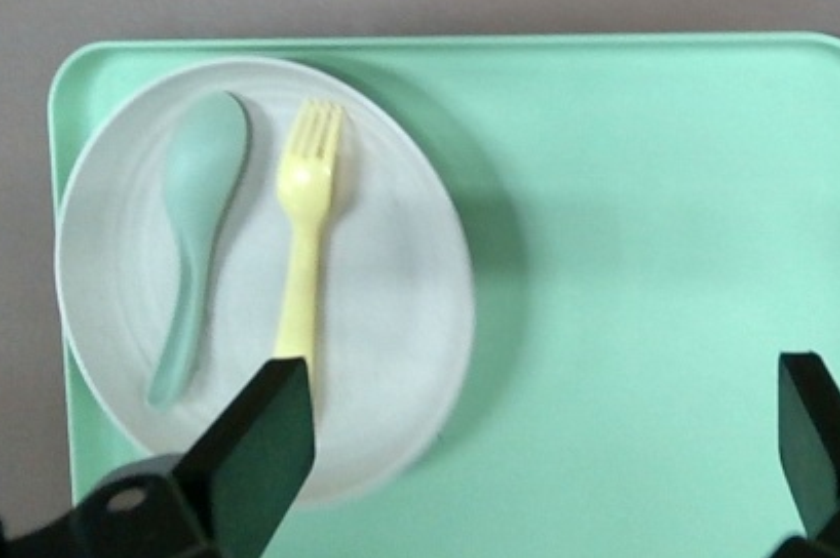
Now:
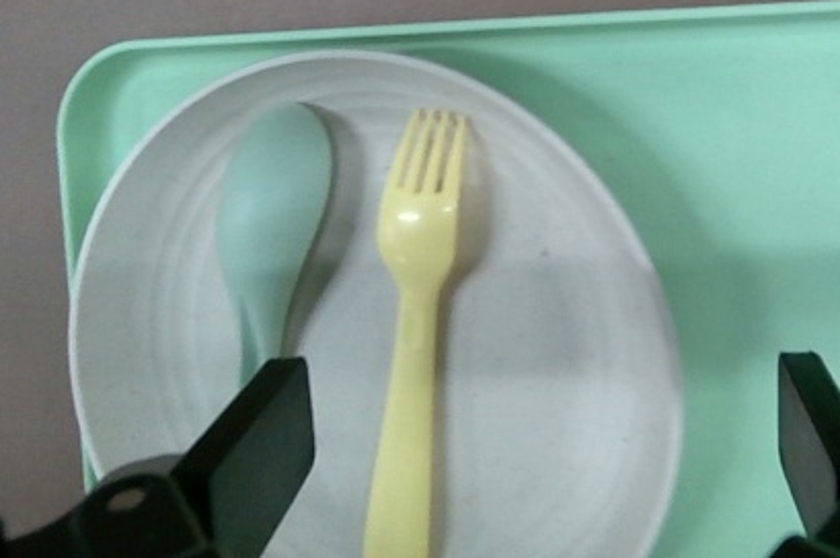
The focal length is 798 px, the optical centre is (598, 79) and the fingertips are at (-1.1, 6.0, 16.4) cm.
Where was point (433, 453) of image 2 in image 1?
[315, 342]
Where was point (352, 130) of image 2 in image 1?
[262, 111]
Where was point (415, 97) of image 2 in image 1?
[307, 90]
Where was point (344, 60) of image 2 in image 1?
[256, 64]
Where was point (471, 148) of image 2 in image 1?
[345, 127]
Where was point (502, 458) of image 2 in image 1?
[362, 346]
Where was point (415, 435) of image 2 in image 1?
[302, 329]
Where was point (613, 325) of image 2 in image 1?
[436, 254]
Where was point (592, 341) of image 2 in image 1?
[423, 265]
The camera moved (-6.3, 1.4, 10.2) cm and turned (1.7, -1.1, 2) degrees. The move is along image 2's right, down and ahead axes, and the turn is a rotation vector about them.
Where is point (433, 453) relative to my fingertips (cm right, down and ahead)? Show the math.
In image 1: (315, 342)
Lens distortion: small
With the camera's turn undone = (315, 342) rotated by (-1.7, 1.1, -2) degrees = (339, 376)
Disparity in x = 339 − 433 = -94 px
Pixels from centre = 339 − 598 = -259 px
Depth = (focal length × move right − pixels from centre × move ahead) / disparity = (798 × (-6.3) − (-259) × 10.2) / (-94) = (-5027.4 − (-2641.8)) / (-94) = -2385.6 / (-94) = 25.4 cm
Right of the camera = (x − centre x) × depth / focal length = (433 − 598) × 25.4 / 798 = -5.3 cm
Down from the camera = (y − centre y) × depth / focal length = (453 − 79) × 25.4 / 798 = 11.9 cm
From the fingertips = (right, down, depth) − fingertips = (-5.3, 11.9, 25.4) − (-1.1, 6.0, 16.4) = (-4.2, 5.9, 9.0) cm
Is that point where the fingertips would close? no
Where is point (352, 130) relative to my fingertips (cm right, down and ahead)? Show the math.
In image 1: (262, 111)
Lens distortion: small
With the camera's turn undone = (262, 111) rotated by (-1.7, 1.1, -2) degrees = (281, 146)
Disparity in x = 281 − 352 = -71 px
Pixels from centre = 281 − 598 = -317 px
Depth = (focal length × move right − pixels from centre × move ahead) / disparity = (798 × (-6.3) − (-317) × 10.2) / (-71) = (-5027.4 − (-3233.4)) / (-71) = -1794 / (-71) = 25.3 cm
Right of the camera = (x − centre x) × depth / focal length = (352 − 598) × 25.3 / 798 = -7.8 cm
Down from the camera = (y − centre y) × depth / focal length = (130 − 79) × 25.3 / 798 = 1.6 cm
From the fingertips = (right, down, depth) − fingertips = (-7.8, 1.6, 25.3) − (-1.1, 6.0, 16.4) = (-6.7, -4.4, 8.9) cm
Is that point where the fingertips would close? no
